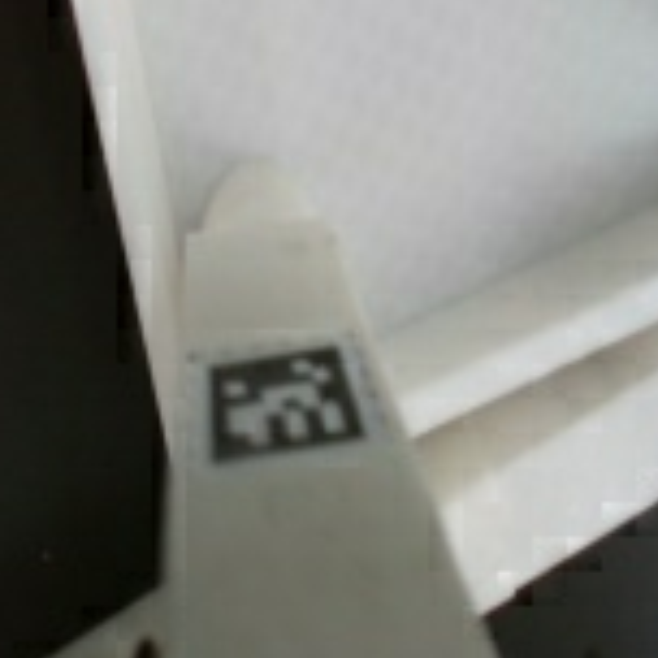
**what is distance of pixel x=370, y=261 to the camera
Roughly is fine.**
185 millimetres

**What's the distance from my viewpoint to pixel x=521, y=97? Roughly is fine.**
181 millimetres

**Checking: how far is pixel x=88, y=331 from my camera right now? Roughly is fine.**
182 millimetres

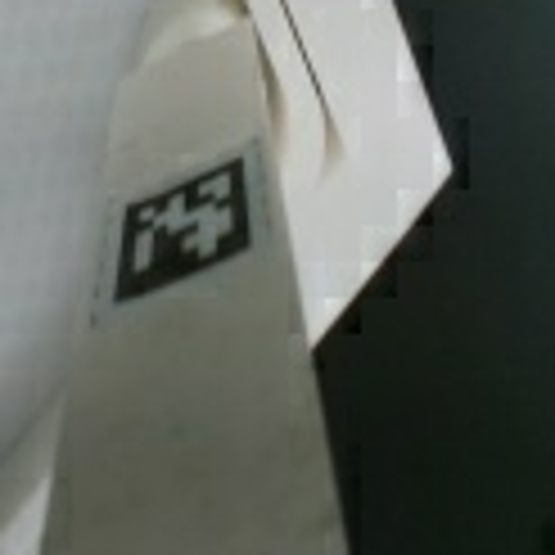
**what is distance of pixel x=187, y=51 to the camera
Roughly is fine.**
154 millimetres

**What's the distance from my viewpoint to pixel x=485, y=15? Roughly is fine.**
211 millimetres

**Checking: how far is pixel x=539, y=439 from my camera right now? Roughly is fine.**
251 millimetres

